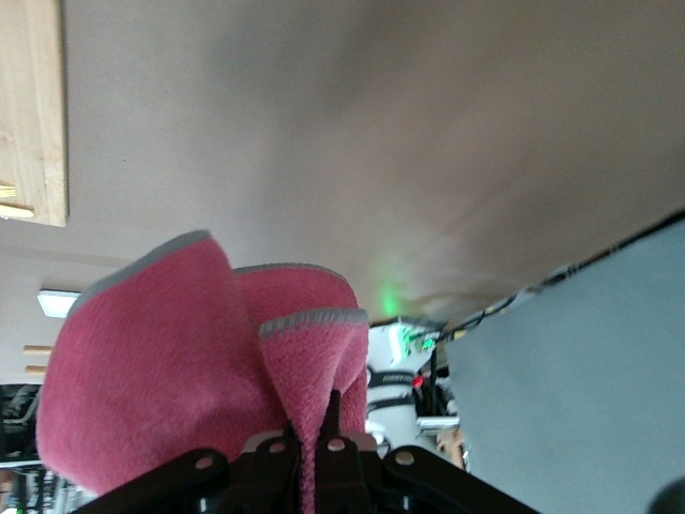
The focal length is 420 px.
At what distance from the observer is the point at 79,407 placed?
0.470ft

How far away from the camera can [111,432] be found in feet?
0.454

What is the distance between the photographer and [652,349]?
2.578 feet

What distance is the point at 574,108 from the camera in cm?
44.6

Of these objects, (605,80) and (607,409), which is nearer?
(605,80)

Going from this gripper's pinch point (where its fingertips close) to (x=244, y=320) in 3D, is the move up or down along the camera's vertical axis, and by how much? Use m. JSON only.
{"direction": "up", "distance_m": 0.035}

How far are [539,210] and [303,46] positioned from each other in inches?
17.17

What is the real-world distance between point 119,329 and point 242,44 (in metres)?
0.288

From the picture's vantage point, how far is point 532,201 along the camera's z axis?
0.601 metres

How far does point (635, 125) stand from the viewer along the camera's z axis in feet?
1.572

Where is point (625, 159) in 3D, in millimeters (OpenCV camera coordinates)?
(364, -129, 533)

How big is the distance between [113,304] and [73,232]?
0.503 m

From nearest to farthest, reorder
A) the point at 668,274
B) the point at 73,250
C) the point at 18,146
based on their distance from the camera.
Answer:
the point at 18,146, the point at 73,250, the point at 668,274

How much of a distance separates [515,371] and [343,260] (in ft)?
1.980

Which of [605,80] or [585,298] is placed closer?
[605,80]

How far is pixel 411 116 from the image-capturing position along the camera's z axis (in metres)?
0.437

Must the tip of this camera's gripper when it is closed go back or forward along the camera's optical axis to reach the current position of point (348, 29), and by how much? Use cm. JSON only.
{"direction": "forward", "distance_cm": 18.3}

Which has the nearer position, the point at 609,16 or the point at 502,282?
the point at 609,16

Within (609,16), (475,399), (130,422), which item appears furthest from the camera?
(475,399)

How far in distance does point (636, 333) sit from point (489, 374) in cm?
38.0

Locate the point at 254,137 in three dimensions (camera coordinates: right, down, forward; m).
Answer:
(-0.098, -0.130, 0.445)

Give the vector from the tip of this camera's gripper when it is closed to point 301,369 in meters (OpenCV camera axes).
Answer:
(-0.003, -0.024, -0.030)

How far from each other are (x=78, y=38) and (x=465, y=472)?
0.412m

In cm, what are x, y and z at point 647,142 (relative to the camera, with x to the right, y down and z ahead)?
(37.3, -14.3, 50.7)

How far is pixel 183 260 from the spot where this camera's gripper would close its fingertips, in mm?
82

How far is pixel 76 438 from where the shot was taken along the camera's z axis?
0.464 ft

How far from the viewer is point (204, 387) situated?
0.145 m
